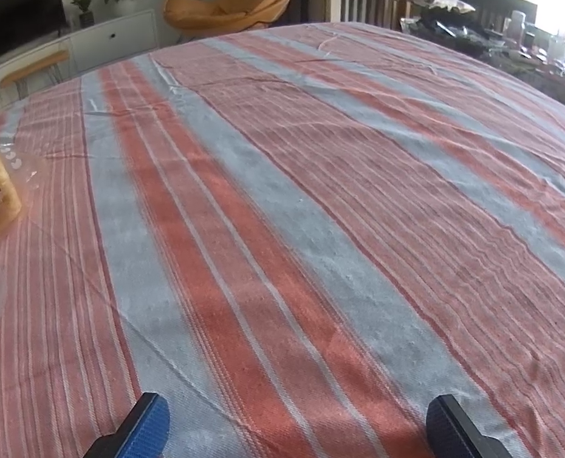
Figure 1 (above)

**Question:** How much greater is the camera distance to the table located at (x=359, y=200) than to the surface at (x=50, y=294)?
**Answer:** The table located at (x=359, y=200) is 4.1 centimeters farther back.

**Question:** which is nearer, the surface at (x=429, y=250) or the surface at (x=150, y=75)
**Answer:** The surface at (x=429, y=250) sits closer.

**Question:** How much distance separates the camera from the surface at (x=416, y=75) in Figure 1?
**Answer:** Estimated at 37.7 centimeters.

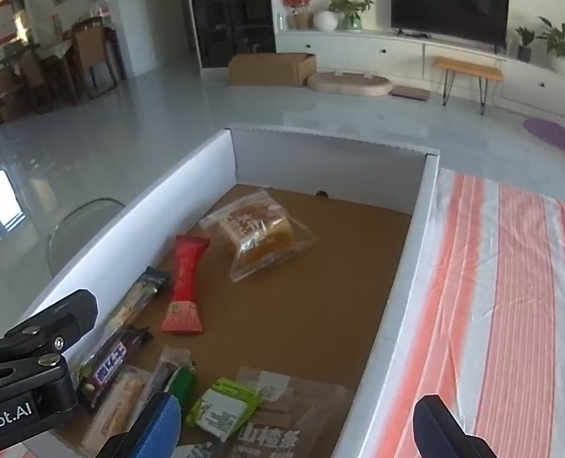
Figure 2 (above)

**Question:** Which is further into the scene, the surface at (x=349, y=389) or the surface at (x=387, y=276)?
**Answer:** The surface at (x=387, y=276) is deeper.

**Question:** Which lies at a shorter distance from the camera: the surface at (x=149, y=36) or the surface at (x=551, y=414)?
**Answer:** The surface at (x=551, y=414) is in front.

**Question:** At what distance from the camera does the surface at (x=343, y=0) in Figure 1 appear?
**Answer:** The depth is 196.7 centimeters.

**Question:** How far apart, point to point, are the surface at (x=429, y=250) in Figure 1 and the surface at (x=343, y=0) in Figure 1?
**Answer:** Close to 231.8 centimeters.

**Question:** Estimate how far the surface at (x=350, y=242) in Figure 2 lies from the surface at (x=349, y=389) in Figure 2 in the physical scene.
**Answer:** Roughly 20.4 centimeters.

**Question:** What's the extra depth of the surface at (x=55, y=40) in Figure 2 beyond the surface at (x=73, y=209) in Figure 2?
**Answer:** About 190.6 centimeters.

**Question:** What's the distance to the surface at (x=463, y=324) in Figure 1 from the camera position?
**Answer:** 13.3 centimeters or so.

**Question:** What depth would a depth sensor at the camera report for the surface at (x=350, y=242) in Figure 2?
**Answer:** I'd estimate 46.4 centimeters.

